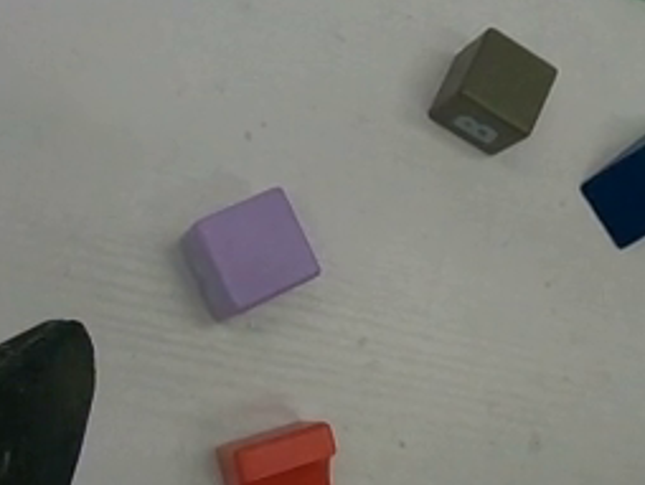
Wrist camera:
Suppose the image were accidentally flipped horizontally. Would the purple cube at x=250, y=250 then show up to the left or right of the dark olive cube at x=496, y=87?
right
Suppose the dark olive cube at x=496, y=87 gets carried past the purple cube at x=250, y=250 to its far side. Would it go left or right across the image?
left
